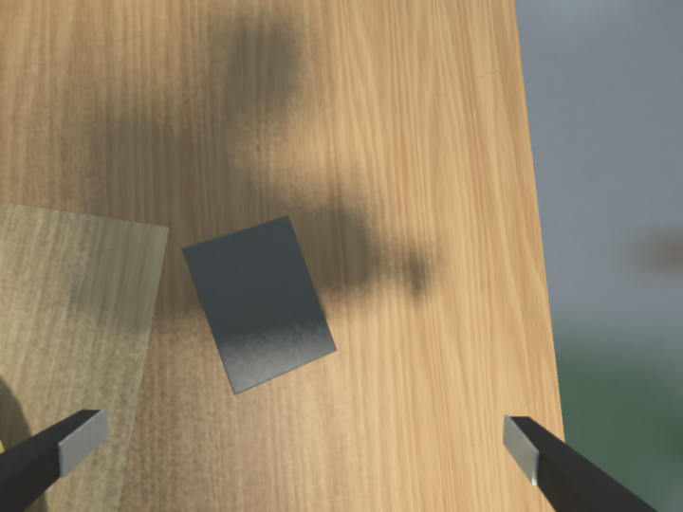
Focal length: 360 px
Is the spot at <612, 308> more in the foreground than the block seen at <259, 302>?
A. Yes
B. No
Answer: B
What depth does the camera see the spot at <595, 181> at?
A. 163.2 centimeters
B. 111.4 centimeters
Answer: B
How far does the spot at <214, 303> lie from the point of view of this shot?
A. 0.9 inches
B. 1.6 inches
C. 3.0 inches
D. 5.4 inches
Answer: D
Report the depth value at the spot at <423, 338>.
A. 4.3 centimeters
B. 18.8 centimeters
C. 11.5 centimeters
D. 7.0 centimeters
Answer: B
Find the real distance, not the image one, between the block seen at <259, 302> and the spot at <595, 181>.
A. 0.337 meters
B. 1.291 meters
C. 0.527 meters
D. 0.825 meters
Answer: B
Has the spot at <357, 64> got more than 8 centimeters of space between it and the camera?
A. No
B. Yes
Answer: B
